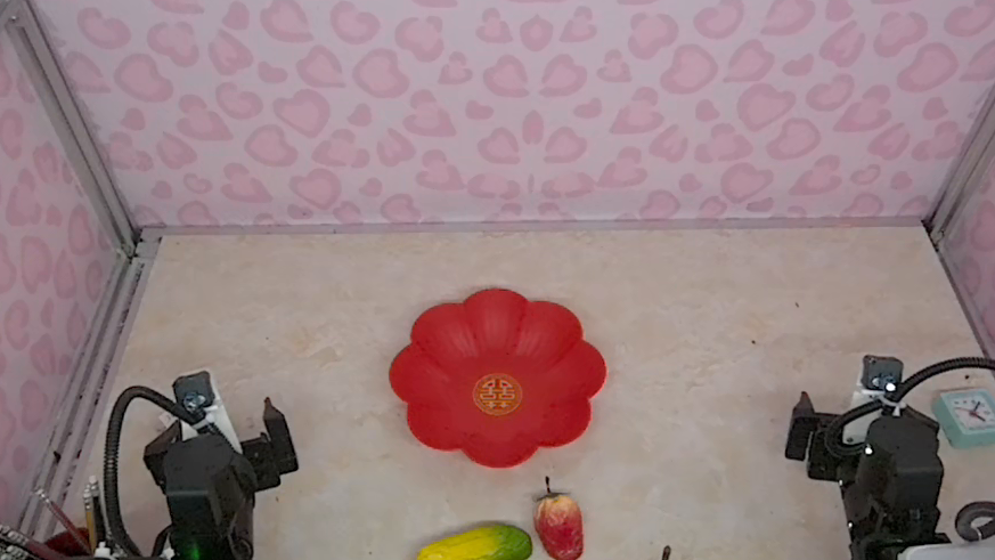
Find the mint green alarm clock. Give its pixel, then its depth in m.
(969, 419), 1.001 m
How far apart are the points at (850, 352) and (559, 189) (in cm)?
44.9
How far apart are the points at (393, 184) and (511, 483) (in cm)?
47.1
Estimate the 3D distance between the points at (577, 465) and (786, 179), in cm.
53.5
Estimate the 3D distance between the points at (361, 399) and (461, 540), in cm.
24.4
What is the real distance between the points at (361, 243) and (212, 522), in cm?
58.6
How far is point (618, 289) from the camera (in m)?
1.161
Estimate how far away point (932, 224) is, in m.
1.251
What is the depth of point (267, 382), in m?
1.073
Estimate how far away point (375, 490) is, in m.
0.986
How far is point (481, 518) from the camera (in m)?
0.954
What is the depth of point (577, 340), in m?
1.056
